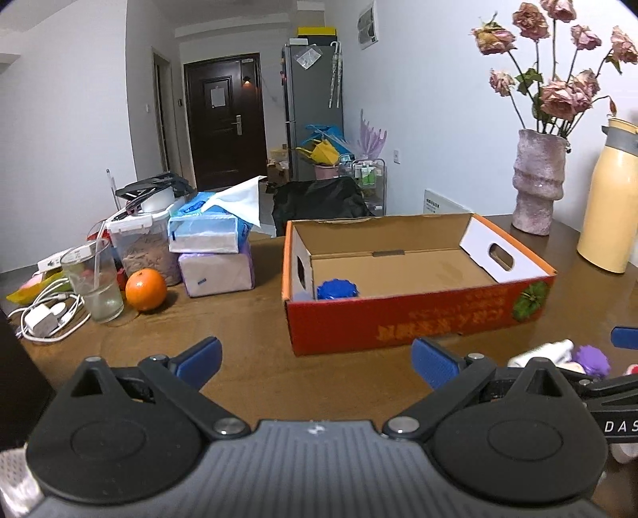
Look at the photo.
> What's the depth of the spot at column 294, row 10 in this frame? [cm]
Roughly 291.9 centimeters from the viewpoint.
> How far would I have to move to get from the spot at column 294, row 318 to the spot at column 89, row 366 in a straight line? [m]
0.208 meters
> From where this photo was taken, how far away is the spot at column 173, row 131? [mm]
3333 millimeters or so.
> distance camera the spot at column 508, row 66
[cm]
Its depth is about 73.5 centimeters.
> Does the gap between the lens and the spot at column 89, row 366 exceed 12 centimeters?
no
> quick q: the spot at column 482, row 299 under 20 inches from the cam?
yes
